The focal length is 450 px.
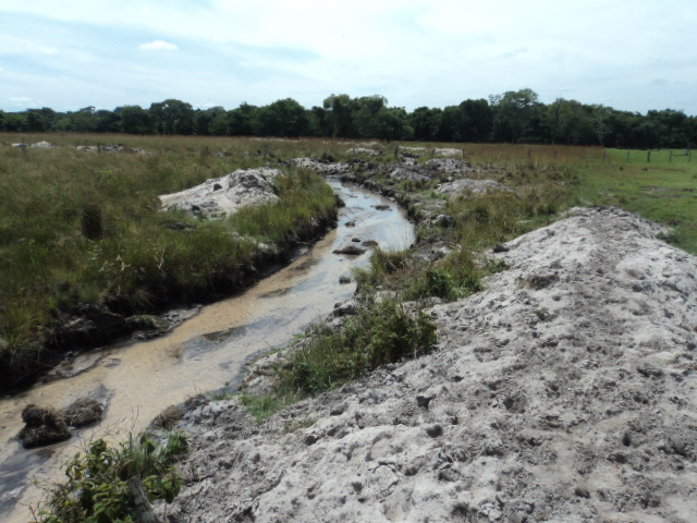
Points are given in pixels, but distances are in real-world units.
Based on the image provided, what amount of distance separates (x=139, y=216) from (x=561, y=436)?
37.5 feet

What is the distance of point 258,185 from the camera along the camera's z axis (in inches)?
624

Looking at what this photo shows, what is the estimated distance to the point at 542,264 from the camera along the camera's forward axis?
24.1 ft

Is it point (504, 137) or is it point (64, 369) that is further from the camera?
point (504, 137)

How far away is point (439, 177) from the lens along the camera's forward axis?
23.2m

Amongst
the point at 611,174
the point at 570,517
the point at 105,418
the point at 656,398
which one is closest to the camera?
the point at 570,517

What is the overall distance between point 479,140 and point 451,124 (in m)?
5.59

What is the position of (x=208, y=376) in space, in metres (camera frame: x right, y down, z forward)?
(-2.23, 1.83, 7.16)

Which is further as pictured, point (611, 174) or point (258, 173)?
point (611, 174)

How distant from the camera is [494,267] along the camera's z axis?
8.57 metres

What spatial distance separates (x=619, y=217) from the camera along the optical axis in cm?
995

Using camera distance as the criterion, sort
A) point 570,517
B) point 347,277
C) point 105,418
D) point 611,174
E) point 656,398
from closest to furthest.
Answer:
point 570,517 → point 656,398 → point 105,418 → point 347,277 → point 611,174

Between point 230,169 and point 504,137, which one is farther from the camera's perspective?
point 504,137

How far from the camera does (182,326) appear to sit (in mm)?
8930

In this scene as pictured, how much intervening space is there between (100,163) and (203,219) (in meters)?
7.76

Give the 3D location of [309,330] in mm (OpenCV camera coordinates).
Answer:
(-634, 1133, 7355)

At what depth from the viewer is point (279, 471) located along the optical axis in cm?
395

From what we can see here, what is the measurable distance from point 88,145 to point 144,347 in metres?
27.2

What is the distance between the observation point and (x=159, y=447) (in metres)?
4.58

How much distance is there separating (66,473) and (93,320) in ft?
16.8

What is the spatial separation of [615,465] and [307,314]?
6846 mm

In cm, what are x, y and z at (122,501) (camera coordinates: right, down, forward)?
(-175, 186, 347)

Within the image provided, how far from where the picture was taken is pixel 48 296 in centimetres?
797
